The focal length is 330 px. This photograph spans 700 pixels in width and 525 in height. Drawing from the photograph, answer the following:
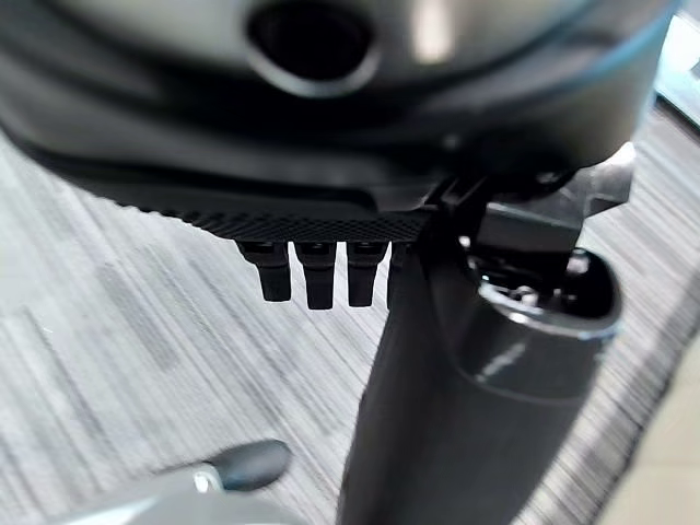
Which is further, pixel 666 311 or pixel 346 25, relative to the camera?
pixel 666 311

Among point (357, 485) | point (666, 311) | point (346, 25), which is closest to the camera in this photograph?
point (346, 25)

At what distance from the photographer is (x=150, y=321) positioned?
58.4 cm

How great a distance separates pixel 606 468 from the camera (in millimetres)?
618

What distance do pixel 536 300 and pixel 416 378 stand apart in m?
0.029

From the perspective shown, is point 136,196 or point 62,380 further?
point 62,380

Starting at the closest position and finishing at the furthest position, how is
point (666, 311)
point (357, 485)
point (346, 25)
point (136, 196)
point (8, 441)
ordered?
point (346, 25), point (136, 196), point (357, 485), point (8, 441), point (666, 311)

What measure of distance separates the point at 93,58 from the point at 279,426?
58.9 cm

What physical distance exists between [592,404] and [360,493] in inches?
30.03

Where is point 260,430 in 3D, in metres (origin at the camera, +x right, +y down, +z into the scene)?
(-0.173, 0.255, 0.546)

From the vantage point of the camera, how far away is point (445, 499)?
0.078m

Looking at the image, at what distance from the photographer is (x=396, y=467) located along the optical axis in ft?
0.266

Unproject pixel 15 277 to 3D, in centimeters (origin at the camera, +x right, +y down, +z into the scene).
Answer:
(-61.9, 0.3, 58.0)

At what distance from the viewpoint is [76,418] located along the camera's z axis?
522mm

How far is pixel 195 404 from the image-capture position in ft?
1.800

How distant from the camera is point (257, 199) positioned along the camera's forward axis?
0.215ft

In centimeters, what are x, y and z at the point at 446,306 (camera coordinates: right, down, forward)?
(1.5, 0.6, 6.3)

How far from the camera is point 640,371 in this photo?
2.326 feet

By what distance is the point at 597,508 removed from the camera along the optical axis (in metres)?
0.570

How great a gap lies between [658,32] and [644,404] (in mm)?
874

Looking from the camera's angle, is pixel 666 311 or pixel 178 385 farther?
pixel 666 311

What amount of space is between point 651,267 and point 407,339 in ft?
3.501

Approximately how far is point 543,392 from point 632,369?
864 mm
